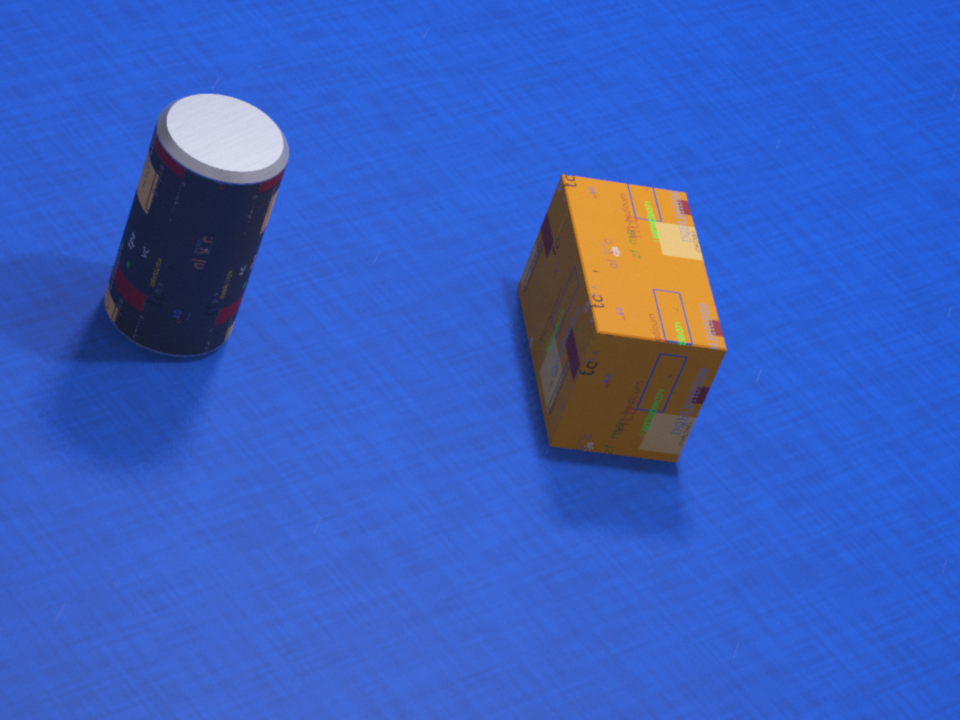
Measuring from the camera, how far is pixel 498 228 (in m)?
1.991

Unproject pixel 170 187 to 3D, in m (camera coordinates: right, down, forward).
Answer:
(-0.149, -0.083, 1.770)

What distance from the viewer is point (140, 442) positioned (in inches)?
70.20

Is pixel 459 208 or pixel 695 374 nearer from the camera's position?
pixel 695 374

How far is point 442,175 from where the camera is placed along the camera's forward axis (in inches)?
79.20

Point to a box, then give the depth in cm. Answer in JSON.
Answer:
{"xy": [620, 319], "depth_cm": 183.1}

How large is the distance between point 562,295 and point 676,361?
7.7 cm

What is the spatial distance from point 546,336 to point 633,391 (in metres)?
0.070

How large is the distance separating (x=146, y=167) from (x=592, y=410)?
25.8cm

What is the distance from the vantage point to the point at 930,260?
2.086 meters

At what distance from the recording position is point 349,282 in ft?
6.299

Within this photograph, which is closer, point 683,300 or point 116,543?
point 116,543

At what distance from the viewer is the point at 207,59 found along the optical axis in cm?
202.8

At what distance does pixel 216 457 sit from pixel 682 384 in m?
0.240

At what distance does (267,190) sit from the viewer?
177.7 centimetres

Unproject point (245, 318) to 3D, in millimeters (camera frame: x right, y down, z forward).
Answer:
(-119, -21, 1874)

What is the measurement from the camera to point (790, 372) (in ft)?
6.470

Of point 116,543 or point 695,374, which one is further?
point 695,374
